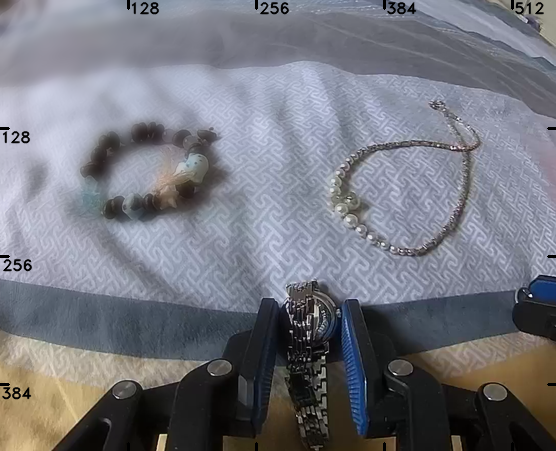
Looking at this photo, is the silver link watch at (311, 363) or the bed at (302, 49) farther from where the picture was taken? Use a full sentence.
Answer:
Given the silver link watch at (311, 363) and the bed at (302, 49), the farther one from the lens is the bed.
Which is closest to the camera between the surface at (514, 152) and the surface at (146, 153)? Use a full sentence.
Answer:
Between the surface at (514, 152) and the surface at (146, 153), the one more in the foreground is the surface at (146, 153).
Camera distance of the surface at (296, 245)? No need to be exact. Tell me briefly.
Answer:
The surface at (296, 245) lies at roughly 0.13m from the camera.
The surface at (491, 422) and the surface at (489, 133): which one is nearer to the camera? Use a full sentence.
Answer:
Comparing how far the surface at (491, 422) and the surface at (489, 133) are from the camera, the nearer is the surface at (491, 422).
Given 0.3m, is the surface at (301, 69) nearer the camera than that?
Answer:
yes
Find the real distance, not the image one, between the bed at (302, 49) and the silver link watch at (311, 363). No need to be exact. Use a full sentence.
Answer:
The distance of the bed at (302, 49) from the silver link watch at (311, 363) is about 0.24m.
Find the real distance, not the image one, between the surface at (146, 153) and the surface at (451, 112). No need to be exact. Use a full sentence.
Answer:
The direct distance between the surface at (146, 153) and the surface at (451, 112) works out to 0.21m.
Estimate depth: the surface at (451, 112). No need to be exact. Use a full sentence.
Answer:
In camera coordinates, the surface at (451, 112) has a depth of 0.20m.
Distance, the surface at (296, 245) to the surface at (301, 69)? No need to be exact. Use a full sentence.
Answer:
The surface at (296, 245) and the surface at (301, 69) sit about 0.14m from each other.
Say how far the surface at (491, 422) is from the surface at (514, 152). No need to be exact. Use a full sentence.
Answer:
The vector from the surface at (491, 422) to the surface at (514, 152) has a length of 0.21m.
